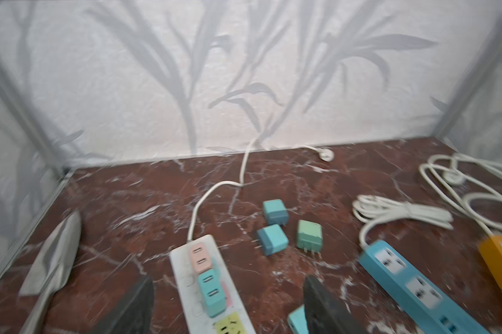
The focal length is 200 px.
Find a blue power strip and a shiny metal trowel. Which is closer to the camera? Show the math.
Blue power strip: pixel (454, 331), depth ≈ 26.3 cm
Shiny metal trowel: pixel (48, 276), depth ≈ 33.9 cm
Depths: 26.3 < 33.9
Closer: blue power strip
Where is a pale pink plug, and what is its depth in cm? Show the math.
Pixel: (200, 259)
Edge pixels: (193, 245), (205, 270)
Apparent size = √((205 − 193)² + (270 − 245)²) = 28 px
Real size ≈ 3.9 cm
Depth = focal length × real size / apparent size = 200 × 3.9 / 28 = 27.9 cm
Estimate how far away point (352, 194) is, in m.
0.478
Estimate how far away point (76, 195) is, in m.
0.496
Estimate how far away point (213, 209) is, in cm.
45.5
